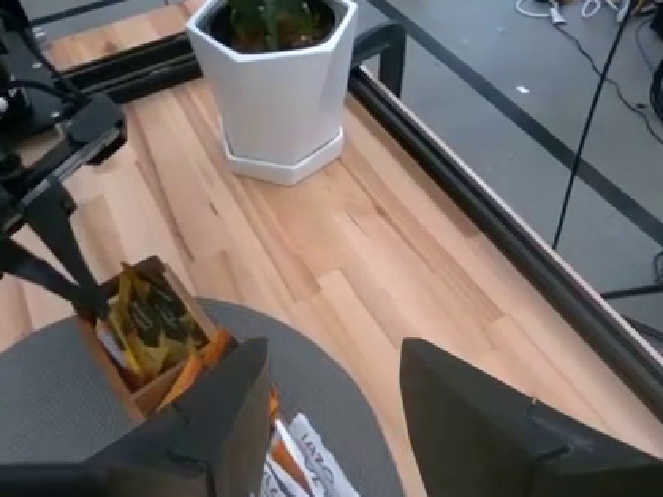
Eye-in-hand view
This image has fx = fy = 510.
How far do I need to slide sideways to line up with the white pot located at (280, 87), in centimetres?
2 cm left

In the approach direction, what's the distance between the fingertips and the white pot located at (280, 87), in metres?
0.35 m

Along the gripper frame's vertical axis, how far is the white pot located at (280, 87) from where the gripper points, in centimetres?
5 cm up

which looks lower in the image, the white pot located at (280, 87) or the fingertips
the fingertips

